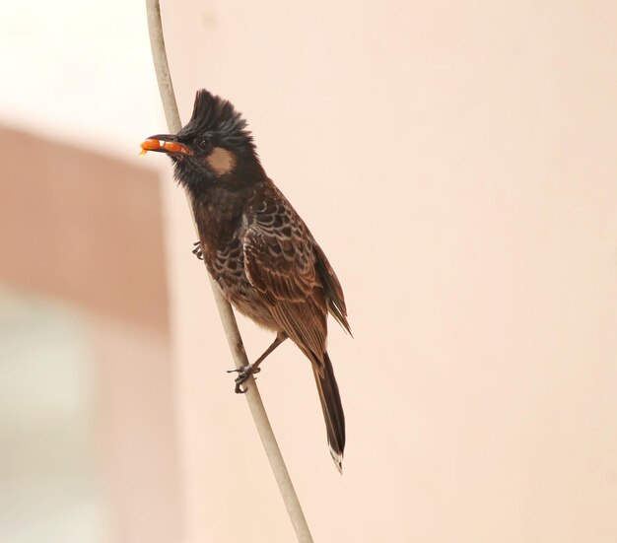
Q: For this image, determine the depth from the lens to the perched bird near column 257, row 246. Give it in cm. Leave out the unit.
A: 62.2
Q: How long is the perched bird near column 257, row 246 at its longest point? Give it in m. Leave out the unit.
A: 0.200
